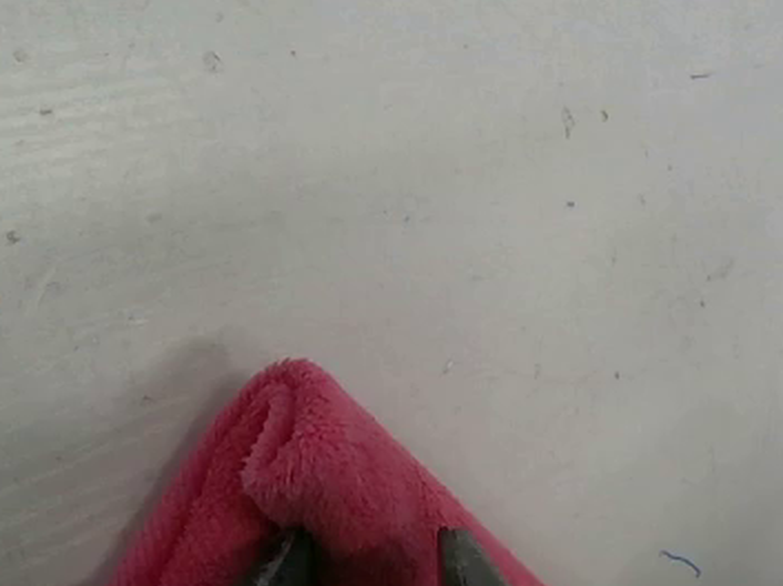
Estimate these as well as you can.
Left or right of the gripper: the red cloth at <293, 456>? left
